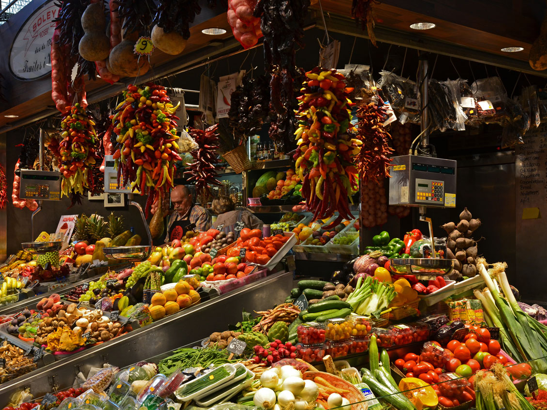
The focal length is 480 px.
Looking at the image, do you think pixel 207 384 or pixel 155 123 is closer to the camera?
pixel 207 384

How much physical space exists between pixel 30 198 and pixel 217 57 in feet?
10.4

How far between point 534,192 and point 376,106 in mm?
3060

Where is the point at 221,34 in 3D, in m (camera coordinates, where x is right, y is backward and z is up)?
(-0.38, -3.58, 1.27)

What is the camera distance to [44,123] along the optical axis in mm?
7063

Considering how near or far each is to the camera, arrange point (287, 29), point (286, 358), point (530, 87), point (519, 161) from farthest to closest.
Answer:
point (519, 161), point (530, 87), point (286, 358), point (287, 29)

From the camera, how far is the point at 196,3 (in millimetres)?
3133

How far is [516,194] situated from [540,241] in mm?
684

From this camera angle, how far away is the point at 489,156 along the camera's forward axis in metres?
6.80

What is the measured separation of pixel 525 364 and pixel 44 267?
16.9ft

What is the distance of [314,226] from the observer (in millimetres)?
5764

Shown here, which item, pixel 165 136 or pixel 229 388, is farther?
pixel 165 136

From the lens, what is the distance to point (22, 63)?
6021 millimetres

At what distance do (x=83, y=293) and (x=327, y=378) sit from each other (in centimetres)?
310

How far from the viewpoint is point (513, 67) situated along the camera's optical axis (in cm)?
442

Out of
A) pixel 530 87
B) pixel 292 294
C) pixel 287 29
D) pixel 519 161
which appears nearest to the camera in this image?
pixel 287 29

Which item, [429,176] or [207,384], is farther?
[429,176]

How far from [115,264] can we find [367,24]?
14.6ft

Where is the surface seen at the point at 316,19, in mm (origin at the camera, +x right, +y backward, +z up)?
(280, -3118, 1208)

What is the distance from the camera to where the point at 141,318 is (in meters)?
3.84

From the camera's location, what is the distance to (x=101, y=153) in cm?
571

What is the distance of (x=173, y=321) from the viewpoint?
390 cm

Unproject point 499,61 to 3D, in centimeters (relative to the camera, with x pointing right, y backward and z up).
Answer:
(205, -432, 130)
